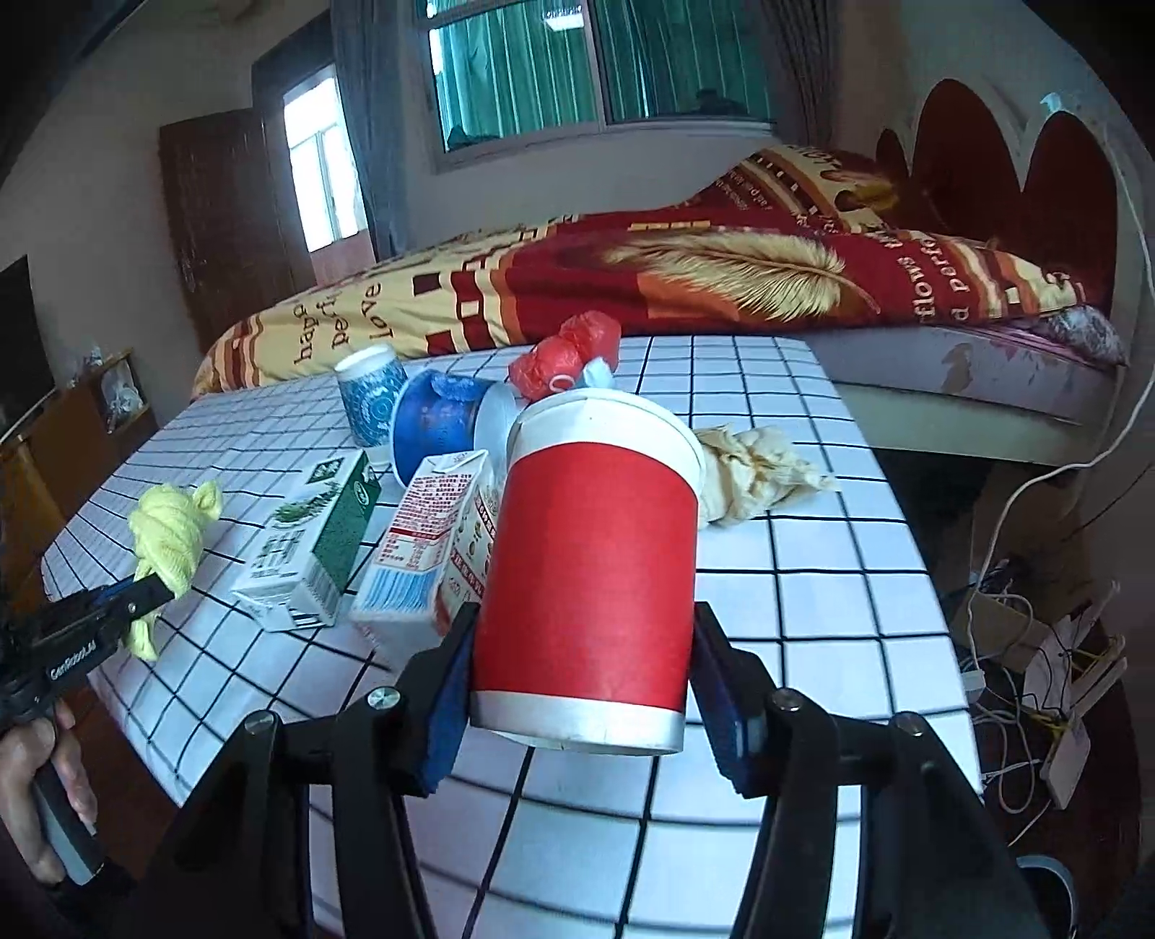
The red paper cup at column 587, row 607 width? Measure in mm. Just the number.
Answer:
48
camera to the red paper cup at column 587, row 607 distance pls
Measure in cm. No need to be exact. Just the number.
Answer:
9
